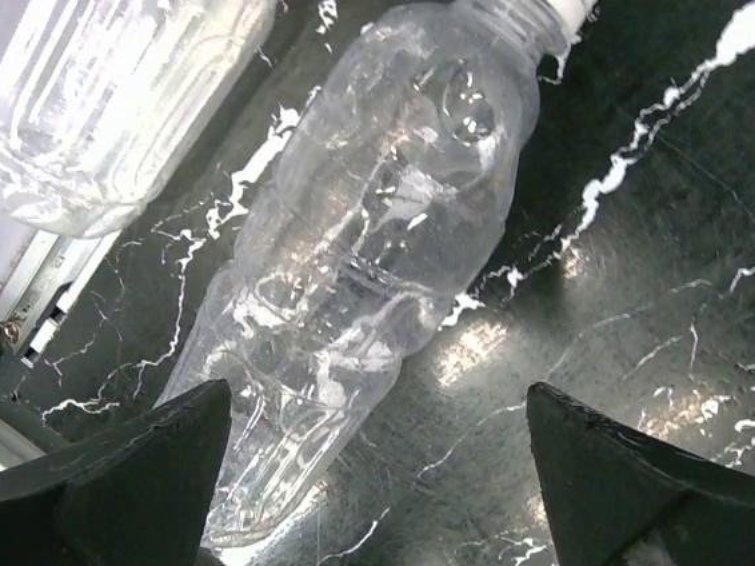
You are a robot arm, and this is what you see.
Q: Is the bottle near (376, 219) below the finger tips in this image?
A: No.
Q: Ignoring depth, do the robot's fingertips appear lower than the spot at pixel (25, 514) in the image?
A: No.
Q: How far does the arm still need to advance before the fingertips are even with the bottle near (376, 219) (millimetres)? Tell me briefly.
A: Looks like 48 millimeters.
